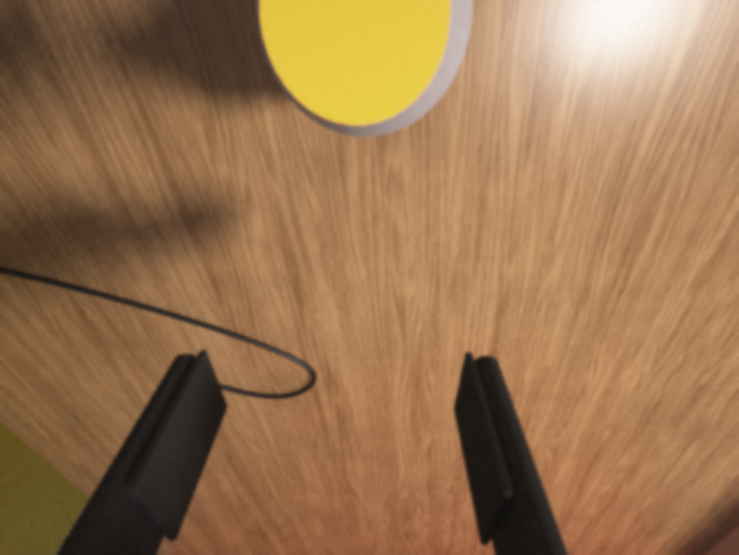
1. L/R offset to the spot at pixel 716,109 from the tips in centimetres?
Right: 20.5 cm
2. Quick one: depth of the bottle @ 364,58 in centimetres?
Approx. 5.9 cm
3. From the wrist camera view, how far is the spot at pixel 235,25 from the fingertips in centimetres?
Approx. 19.2 cm
4. Is my end effector aligned on the bottle @ 364,58 inside 3 cm? Answer yes or no.
No
5. How far away along the pointing direction is the spot at pixel 716,109 from the gripper fingertips in centimetres?
Approx. 16.3 cm
6. Before grasping the spot at pixel 638,155, does the gripper need to go left? Answer yes or no.
No
